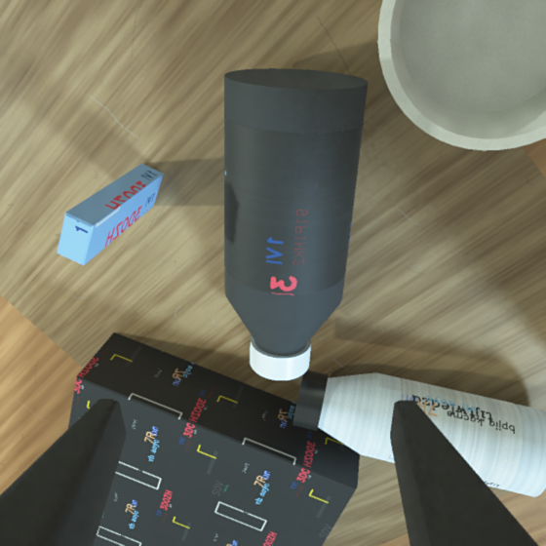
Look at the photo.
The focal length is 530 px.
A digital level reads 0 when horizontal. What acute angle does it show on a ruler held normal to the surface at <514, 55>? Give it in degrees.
about 90°

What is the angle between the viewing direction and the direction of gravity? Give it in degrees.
about 29°

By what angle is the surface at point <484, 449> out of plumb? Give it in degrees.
about 61°

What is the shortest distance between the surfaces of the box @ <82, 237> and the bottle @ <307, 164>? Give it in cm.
about 4.0 centimetres

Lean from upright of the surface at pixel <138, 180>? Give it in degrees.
about 0°

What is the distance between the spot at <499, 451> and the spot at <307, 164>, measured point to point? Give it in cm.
about 16.6 centimetres

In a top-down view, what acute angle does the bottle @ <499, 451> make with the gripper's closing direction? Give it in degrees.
about 8°

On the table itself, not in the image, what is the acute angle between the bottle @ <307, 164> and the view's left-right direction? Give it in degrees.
about 88°

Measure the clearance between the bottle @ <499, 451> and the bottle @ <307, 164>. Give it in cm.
about 1.1 centimetres

